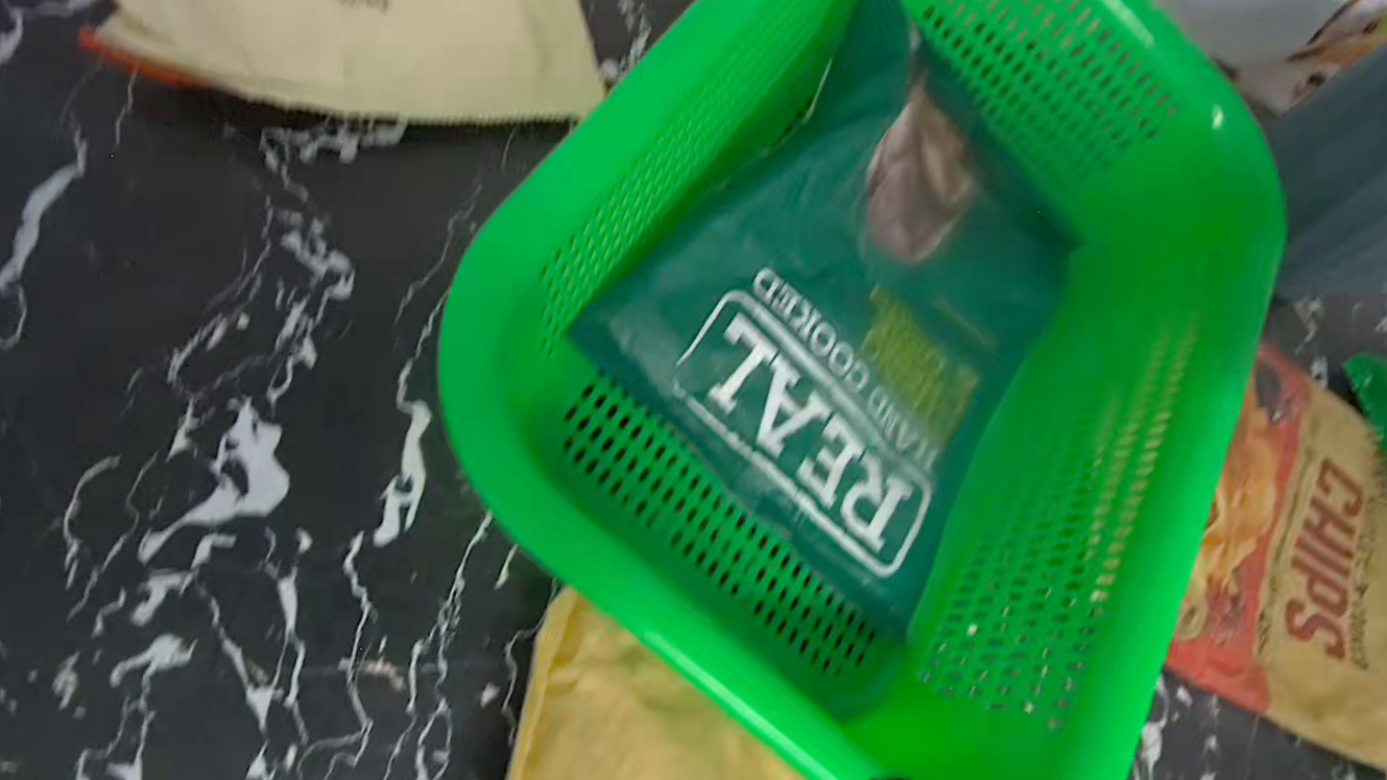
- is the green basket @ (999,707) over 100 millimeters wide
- Yes
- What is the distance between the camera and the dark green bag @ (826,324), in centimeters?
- 31.5 centimeters
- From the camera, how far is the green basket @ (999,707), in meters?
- 0.269 meters
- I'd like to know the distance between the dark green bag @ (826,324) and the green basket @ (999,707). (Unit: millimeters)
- 162 millimeters
